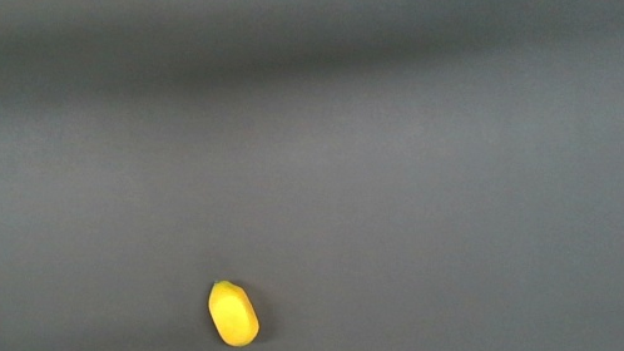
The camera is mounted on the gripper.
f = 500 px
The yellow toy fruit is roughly 4.7 cm across.
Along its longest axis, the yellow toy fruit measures 7.7 cm.
